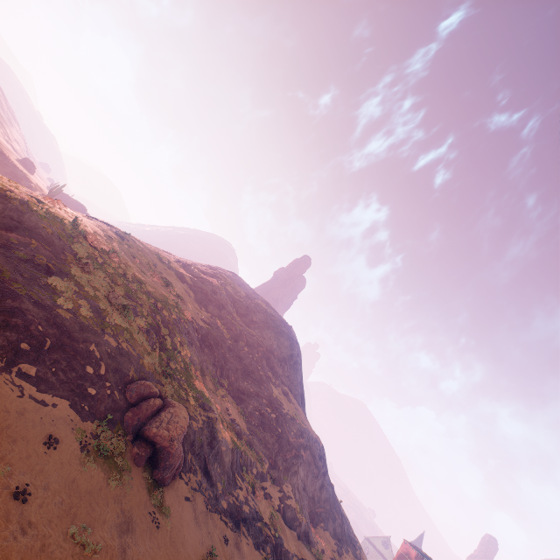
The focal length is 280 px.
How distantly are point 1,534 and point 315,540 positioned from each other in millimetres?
32310

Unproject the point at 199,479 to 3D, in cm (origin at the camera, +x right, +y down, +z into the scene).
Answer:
(-525, 1305, 1836)

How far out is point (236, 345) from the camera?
40250 mm

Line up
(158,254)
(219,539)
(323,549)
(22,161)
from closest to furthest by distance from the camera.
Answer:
1. (219,539)
2. (323,549)
3. (158,254)
4. (22,161)

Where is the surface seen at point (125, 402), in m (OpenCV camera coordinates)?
(-8.77, 6.93, 15.90)

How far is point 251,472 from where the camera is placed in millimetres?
25328

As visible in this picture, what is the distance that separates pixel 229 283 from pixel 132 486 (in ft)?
148

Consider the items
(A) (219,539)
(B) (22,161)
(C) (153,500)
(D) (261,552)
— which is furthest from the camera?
(B) (22,161)

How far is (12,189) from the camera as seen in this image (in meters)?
18.2

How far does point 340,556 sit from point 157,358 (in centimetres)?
3489

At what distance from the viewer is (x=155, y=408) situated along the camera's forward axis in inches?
651

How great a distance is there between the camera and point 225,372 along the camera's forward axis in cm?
3428

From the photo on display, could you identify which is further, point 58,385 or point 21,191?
point 21,191

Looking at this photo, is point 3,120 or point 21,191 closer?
point 21,191

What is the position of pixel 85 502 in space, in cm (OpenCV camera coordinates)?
(-741, 848, 1066)

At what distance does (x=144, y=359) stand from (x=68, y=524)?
10.5 meters

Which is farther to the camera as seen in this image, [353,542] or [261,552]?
[353,542]

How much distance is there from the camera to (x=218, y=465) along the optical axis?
2078 centimetres

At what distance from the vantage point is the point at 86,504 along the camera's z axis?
34.9ft

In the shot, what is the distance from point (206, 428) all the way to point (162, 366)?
590cm

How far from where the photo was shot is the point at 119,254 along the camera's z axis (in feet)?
86.4

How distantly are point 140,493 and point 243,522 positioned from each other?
10628 millimetres

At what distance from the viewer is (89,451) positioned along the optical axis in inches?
489
